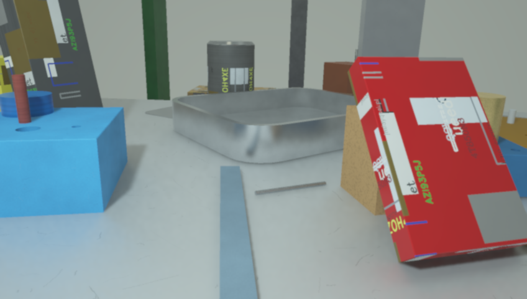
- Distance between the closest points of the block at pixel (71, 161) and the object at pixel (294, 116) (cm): 9.0
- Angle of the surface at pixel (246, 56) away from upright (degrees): 0
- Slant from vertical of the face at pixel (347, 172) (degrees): 0
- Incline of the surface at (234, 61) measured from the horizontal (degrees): 90
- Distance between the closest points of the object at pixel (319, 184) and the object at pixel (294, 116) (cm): 6.6
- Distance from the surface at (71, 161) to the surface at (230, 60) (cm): 36.4
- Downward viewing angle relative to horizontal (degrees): 16
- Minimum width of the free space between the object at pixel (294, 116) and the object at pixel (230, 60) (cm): 0.7
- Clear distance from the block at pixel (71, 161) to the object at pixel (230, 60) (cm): 24.3
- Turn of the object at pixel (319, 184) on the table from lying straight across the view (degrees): 23
